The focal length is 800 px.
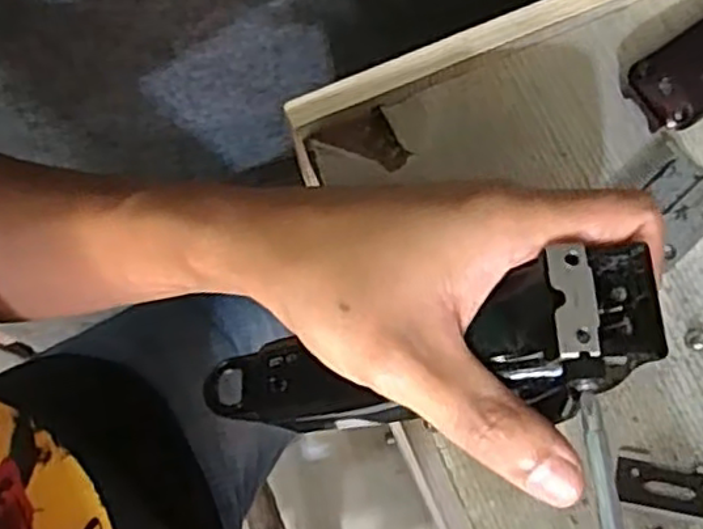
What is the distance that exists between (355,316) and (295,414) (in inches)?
2.75

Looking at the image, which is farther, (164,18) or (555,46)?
(164,18)

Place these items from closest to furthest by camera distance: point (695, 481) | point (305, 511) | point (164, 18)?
1. point (695, 481)
2. point (164, 18)
3. point (305, 511)

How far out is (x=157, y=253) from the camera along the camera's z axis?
29.5 centimetres

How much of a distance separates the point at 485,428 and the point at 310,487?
3.080ft

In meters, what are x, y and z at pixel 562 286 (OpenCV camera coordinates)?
(0.063, 0.006, 0.238)

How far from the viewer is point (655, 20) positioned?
347 millimetres

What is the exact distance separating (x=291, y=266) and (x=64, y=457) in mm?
202

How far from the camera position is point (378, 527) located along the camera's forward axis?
3.709 feet

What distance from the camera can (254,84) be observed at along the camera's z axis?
730 millimetres

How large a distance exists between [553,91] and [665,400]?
13.6cm

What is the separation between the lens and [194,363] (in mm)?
644

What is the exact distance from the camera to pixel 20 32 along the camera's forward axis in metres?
0.546

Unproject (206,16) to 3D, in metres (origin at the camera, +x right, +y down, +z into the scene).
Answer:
(-0.110, -0.189, 0.614)

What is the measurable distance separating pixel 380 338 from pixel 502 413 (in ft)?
0.139

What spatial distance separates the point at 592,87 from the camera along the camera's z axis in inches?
13.40

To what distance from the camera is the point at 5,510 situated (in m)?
0.344

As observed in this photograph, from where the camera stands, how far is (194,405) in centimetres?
63.5

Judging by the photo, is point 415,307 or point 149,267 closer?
point 415,307

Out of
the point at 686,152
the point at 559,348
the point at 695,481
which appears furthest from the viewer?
the point at 686,152

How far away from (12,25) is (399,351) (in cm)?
42.2

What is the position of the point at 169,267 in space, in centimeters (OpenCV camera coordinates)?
(-6.7, 0.1, 30.1)

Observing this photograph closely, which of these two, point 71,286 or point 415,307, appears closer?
point 415,307
